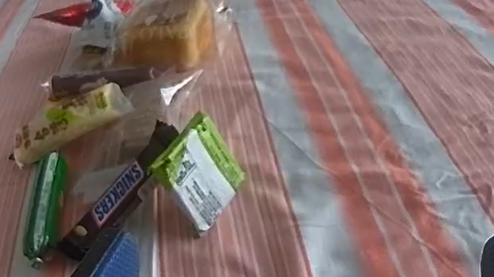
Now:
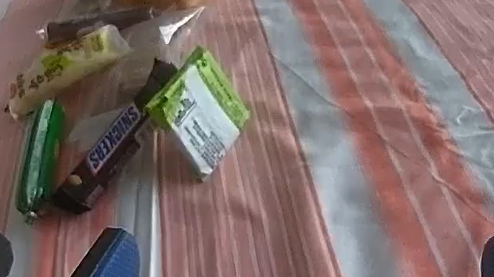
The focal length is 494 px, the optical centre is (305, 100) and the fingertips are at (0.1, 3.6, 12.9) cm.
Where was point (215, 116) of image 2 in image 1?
[213, 177]
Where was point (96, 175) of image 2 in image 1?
[100, 227]
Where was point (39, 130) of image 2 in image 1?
[45, 181]
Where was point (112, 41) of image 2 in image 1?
[115, 100]
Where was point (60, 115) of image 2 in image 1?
[64, 167]
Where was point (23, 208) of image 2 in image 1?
[30, 254]
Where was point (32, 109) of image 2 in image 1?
[37, 159]
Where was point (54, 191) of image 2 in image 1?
[60, 239]
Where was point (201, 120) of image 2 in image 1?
[200, 180]
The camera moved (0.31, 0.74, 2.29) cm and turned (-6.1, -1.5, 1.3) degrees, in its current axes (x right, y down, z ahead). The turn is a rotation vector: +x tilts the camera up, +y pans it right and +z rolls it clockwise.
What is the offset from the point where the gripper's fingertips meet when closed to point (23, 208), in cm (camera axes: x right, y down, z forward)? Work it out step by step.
In image 1: (30, 254)
Lens distortion: too large to triangulate
Depth by eye: about 23.7 cm
Right of the camera: about -15.6 cm
Down from the camera: about 6.0 cm
From the fingertips = (right, down, depth) - fingertips = (-15.6, 6.0, 23.7) - (0.1, 3.6, 12.9) = (-15.7, 2.4, 10.8) cm
Between the fingers? no
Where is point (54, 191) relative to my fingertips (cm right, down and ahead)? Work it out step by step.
In image 1: (60, 239)
Lens distortion: too large to triangulate
Depth by eye: about 24.6 cm
Right of the camera: about -13.9 cm
Down from the camera: about 5.0 cm
From the fingertips = (right, down, depth) - fingertips = (-13.9, 5.0, 24.6) - (0.1, 3.6, 12.9) = (-14.0, 1.4, 11.7) cm
Between the fingers? no
